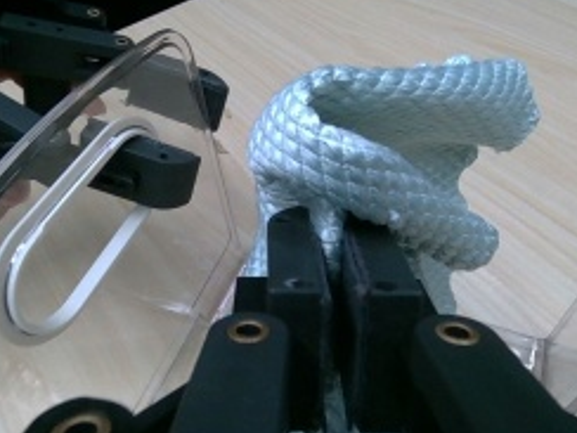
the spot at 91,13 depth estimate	8 inches
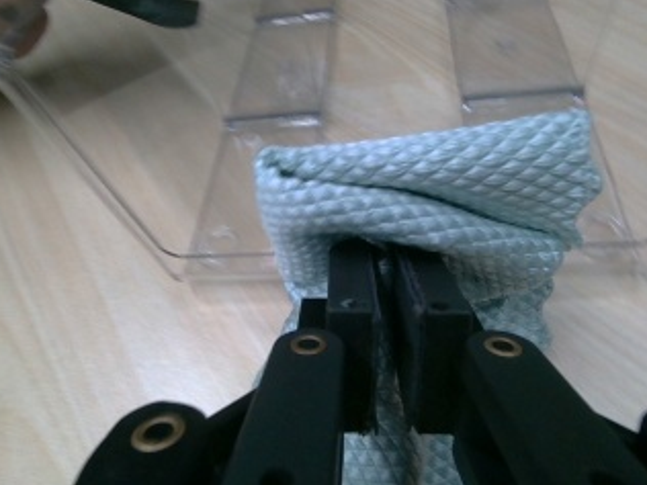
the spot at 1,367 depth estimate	6 inches
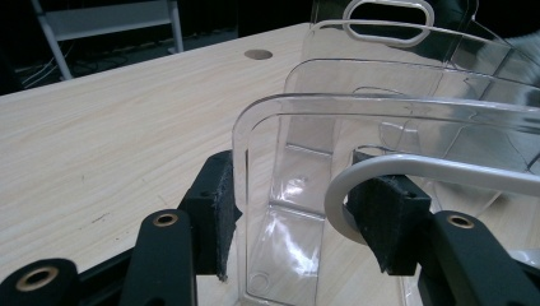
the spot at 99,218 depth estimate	8 inches
